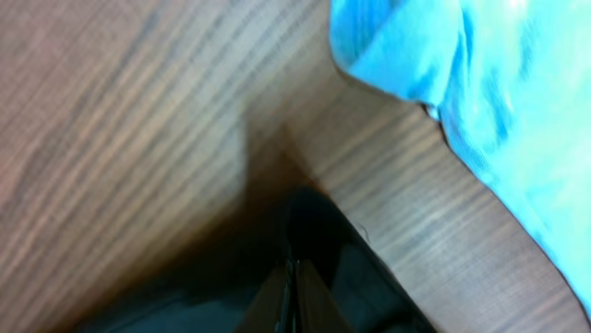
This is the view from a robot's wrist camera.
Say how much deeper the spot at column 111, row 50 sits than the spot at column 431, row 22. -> 3.4 centimeters
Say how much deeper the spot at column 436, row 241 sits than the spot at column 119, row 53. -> 2.5 centimeters
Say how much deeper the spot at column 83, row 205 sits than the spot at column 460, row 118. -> 3.5 centimeters
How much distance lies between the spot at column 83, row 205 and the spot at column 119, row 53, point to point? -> 9.5 centimeters
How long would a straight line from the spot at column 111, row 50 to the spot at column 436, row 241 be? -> 21.5 centimeters
